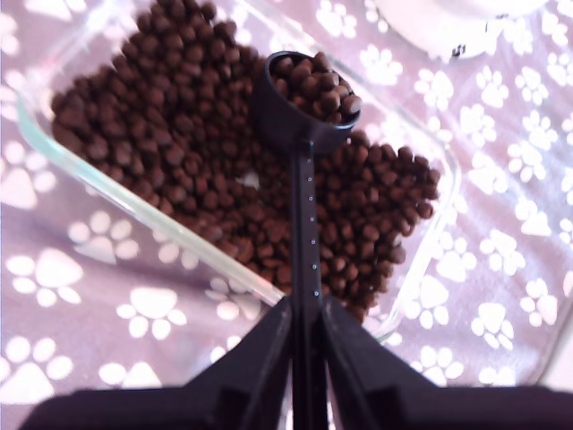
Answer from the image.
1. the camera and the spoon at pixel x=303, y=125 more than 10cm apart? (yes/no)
yes
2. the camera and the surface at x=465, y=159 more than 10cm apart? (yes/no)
yes
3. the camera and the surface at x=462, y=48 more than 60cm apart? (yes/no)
no
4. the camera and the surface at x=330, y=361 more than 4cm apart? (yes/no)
yes
